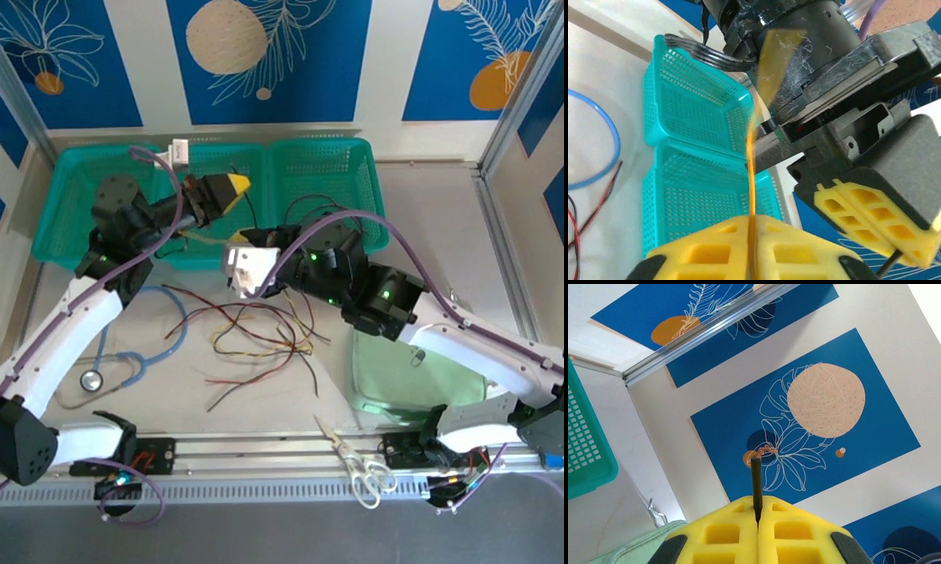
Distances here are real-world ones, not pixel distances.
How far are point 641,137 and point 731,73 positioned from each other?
0.412 meters

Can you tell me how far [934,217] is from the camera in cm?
10.1

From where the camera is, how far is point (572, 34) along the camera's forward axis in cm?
49.6

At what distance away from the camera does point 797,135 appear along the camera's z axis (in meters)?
0.116

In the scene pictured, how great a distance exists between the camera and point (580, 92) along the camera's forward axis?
0.458 meters

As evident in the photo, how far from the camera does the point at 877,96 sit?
0.111 metres

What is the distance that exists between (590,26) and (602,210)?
41.6cm

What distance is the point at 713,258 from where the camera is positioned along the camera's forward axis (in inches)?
2.90

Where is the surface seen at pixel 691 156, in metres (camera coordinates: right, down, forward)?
(-0.122, 0.031, 0.494)

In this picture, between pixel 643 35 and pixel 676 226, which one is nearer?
pixel 676 226

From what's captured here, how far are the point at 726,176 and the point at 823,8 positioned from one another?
0.542 metres

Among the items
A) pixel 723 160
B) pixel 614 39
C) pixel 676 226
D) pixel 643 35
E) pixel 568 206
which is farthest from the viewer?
pixel 643 35

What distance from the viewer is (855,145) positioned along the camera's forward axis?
0.336ft

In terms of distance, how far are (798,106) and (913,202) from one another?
57mm

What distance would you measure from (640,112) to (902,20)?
66.0 centimetres

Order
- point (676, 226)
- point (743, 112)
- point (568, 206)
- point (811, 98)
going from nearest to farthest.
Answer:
point (811, 98) < point (568, 206) < point (676, 226) < point (743, 112)

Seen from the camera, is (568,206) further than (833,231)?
No

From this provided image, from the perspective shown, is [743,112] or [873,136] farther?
[743,112]

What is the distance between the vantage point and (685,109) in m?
0.672

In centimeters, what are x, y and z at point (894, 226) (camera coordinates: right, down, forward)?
(6.1, 3.8, 11.2)

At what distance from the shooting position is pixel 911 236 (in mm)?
109

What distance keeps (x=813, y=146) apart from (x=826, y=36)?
47 mm

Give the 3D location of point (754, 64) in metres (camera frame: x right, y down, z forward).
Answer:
(0.000, -0.036, 0.118)
